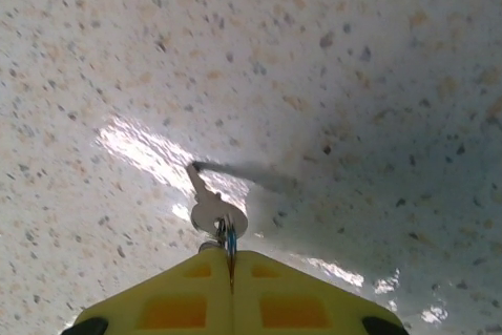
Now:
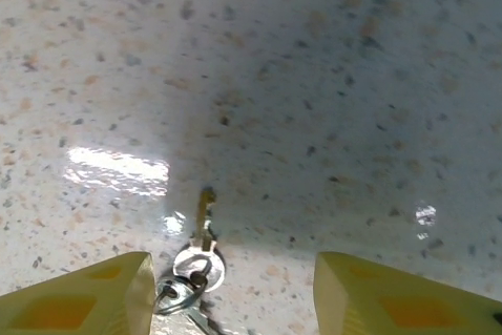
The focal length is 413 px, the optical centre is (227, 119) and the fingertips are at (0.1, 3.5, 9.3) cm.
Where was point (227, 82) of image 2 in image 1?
[342, 115]
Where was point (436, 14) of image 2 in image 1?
out of view
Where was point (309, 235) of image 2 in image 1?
[370, 279]
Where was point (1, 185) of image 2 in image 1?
[96, 142]
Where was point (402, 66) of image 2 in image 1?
out of view
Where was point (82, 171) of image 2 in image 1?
[174, 153]
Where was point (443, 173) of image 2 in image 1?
out of view
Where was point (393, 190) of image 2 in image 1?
[468, 264]
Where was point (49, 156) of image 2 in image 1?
[150, 131]
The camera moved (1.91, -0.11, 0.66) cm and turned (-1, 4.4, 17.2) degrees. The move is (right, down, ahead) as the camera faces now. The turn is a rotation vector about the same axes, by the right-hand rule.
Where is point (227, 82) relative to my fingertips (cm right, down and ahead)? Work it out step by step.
In image 1: (342, 115)
Lens distortion: small
Corrected for the turn = (342, 115) rotated by (1, -4.4, -17.2) degrees = (302, 79)
Parallax in x = 302 - 227 = 75 px
Pixels from centre = 302 - 227 = 75 px
Depth = (focal length * move right - pixels from centre * move ahead) / parallax = (413 * 1.91 - 75 * 0.66) / 75 = (788.83 - 49.5) / 75 = 739.33 / 75 = 9.9 cm
Right of the camera = (x - centre x) * depth / focal length = (227 - 227) * 9.9 / 413 = 0.0 cm
Down from the camera = (y - centre y) * depth / focal length = (82 - 119) * 9.9 / 413 = -0.9 cm
From the fingertips = (right, down, depth) - fingertips = (0.0, -0.9, 9.9) - (0.1, 3.5, 9.3) = (-0.1, -4.4, 0.6) cm
Between the fingers? no
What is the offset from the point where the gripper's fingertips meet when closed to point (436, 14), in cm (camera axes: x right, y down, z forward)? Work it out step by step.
In image 1: out of view, so can't triangulate
Depth by eye ~ 8.6 cm
Right of the camera = (x - centre x) * depth / focal length = (436 - 227) * 8.6 / 413 = 4.4 cm
Down from the camera = (y - centre y) * depth / focal length = (14 - 119) * 8.6 / 413 = -2.2 cm
From the fingertips = (right, down, depth) - fingertips = (4.4, -2.2, 8.6) - (0.1, 3.5, 9.3) = (4.3, -5.7, -0.7) cm
Between the fingers? no
